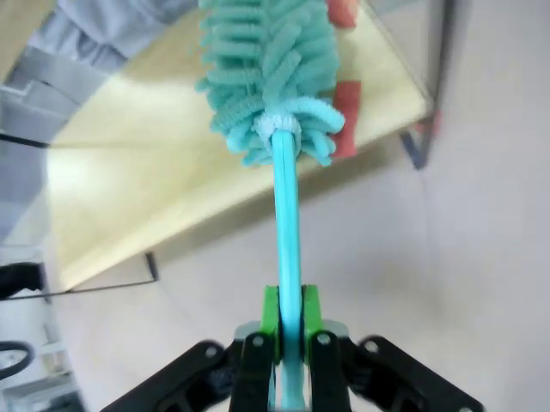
[request] Which object lies further away from the lens, point x=169, y=166 or the teal fluffy duster near x=267, y=77?
[reply] point x=169, y=166
[request] Taking depth into account, what's the distance between point x=169, y=166 and the teal fluffy duster near x=267, y=77? Roughly is fine.
[reply] 13 cm
[request] camera to point x=275, y=21 distance pls
Roughly is fine.
[reply] 14 cm
[request] Next: point x=508, y=130 or point x=321, y=347, which is closer to the camera?
[reply] point x=321, y=347
[request] Give the depth of point x=263, y=178 relative to the camera. Roughly is fine.
[reply] 21 cm
